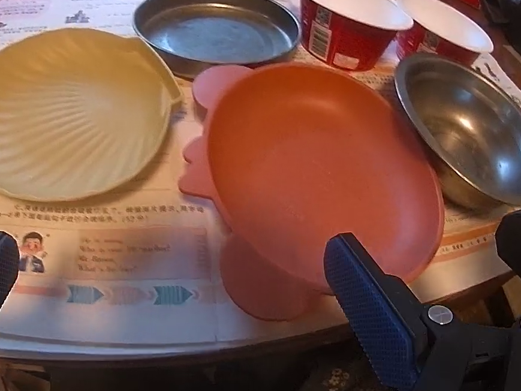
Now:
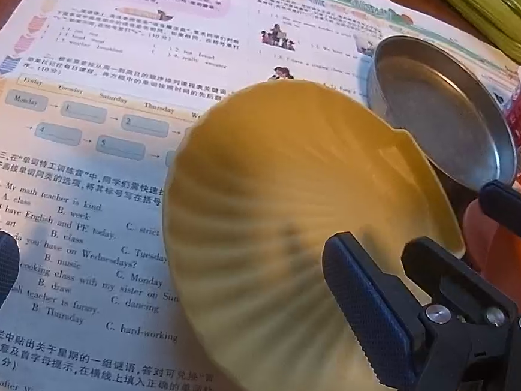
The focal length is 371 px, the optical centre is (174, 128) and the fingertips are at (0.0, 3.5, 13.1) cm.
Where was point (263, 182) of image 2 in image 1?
[26, 89]
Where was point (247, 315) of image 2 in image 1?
out of view
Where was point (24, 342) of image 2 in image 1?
out of view
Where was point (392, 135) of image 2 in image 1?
[128, 43]
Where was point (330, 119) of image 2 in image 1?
[79, 45]
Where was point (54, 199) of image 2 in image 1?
out of view
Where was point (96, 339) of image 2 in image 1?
out of view
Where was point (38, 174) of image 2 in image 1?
out of view
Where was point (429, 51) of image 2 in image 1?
out of view
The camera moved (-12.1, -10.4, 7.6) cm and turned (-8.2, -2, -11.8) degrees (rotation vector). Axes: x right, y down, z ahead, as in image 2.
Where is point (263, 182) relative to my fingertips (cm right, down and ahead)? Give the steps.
Match in image 1: (26, 89)
Lens distortion: too large to triangulate
Estimated depth: about 16.0 cm
Right of the camera = (x - centre x) * depth / focal length = (263 - 174) * 16.0 / 371 = 3.8 cm
Down from the camera = (y - centre y) * depth / focal length = (182 - 128) * 16.0 / 371 = 2.3 cm
From the fingertips = (right, down, depth) - fingertips = (3.8, 2.3, 16.0) - (0.0, 3.5, 13.1) = (3.8, -1.2, 2.9) cm
Between the fingers? no
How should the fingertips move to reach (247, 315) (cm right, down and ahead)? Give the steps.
Match in image 1: out of view, so can't triangulate
Estimated depth: about 12.4 cm
Right of the camera: about 2.7 cm
Down from the camera: about 6.9 cm
From the fingertips = (right, down, depth) - fingertips = (2.7, 6.9, 12.4) - (0.0, 3.5, 13.1) = (2.7, 3.4, -0.7) cm
Between the fingers? no
